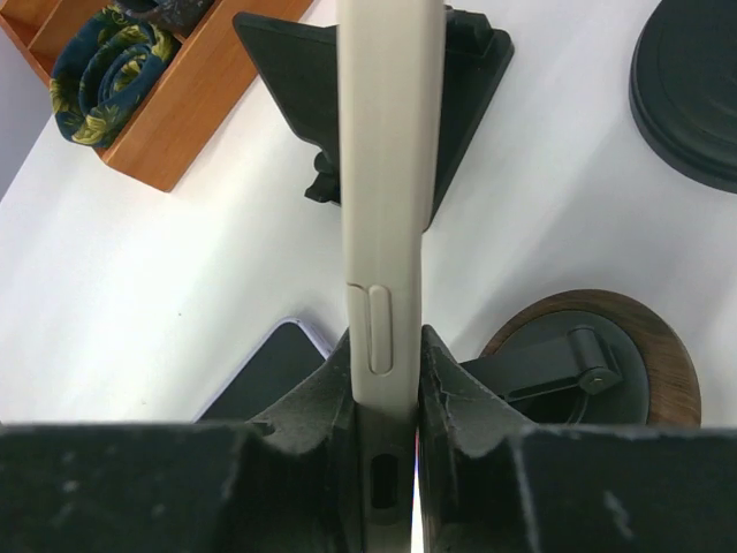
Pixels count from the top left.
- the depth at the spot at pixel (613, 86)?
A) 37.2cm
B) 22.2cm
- B
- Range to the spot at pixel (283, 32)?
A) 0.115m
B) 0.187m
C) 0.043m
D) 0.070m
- B
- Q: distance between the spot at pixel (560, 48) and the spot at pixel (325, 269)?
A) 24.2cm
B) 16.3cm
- B
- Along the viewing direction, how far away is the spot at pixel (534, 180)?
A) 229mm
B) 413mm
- A
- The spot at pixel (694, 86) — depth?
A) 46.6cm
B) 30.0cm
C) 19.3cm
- C
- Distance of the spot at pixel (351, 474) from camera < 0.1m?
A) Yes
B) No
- A
